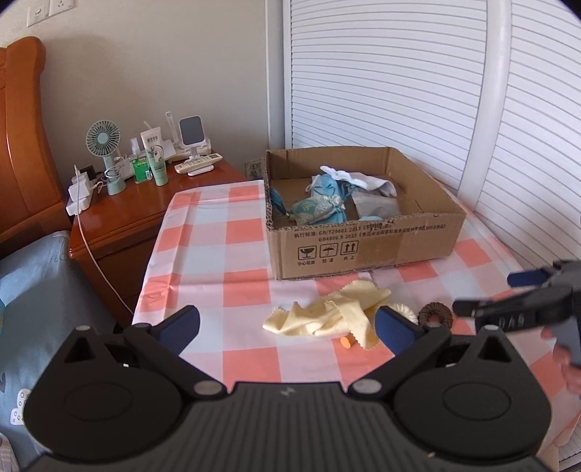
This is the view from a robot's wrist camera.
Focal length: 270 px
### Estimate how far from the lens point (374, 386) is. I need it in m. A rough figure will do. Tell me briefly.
Point (374, 386) lies at roughly 0.06 m from the camera.

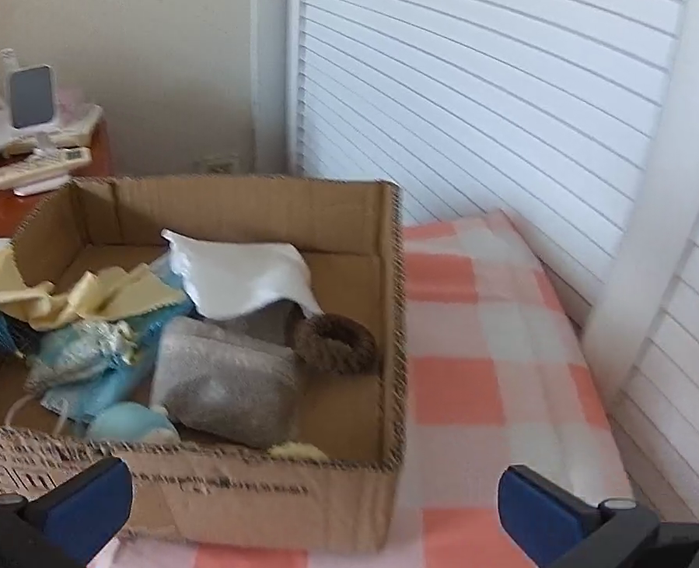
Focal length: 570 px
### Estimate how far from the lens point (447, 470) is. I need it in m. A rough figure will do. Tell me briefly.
Point (447, 470) lies at roughly 0.30 m from the camera.

